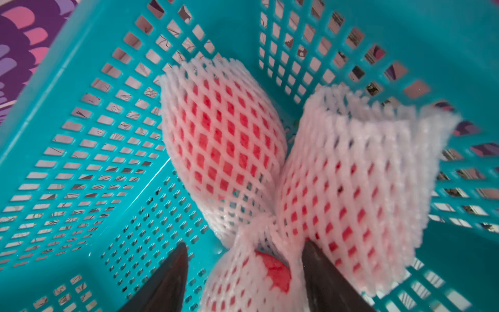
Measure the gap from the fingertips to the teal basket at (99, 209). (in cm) 16.6
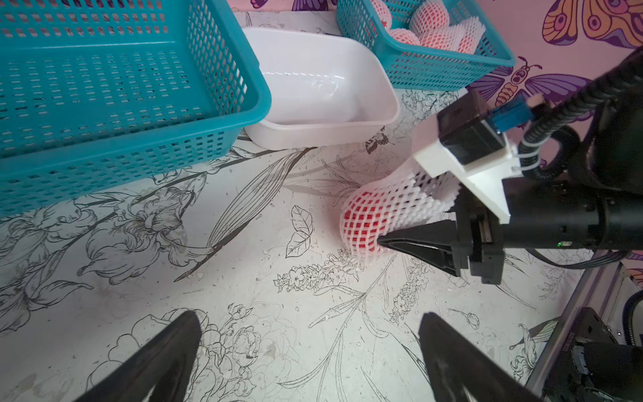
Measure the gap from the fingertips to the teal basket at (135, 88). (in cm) 35.1
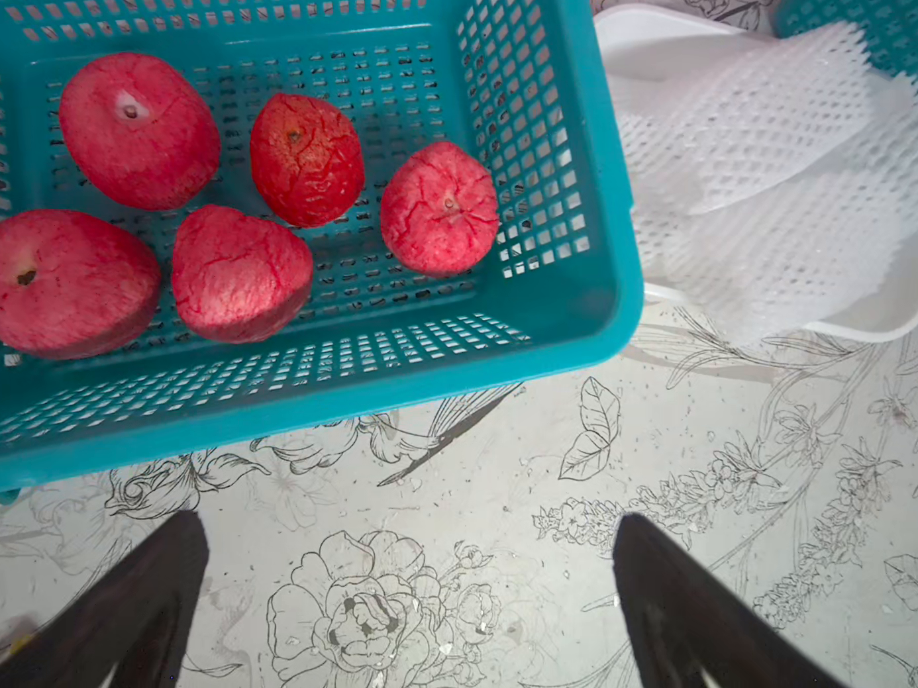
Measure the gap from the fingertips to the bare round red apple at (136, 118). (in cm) 22.5
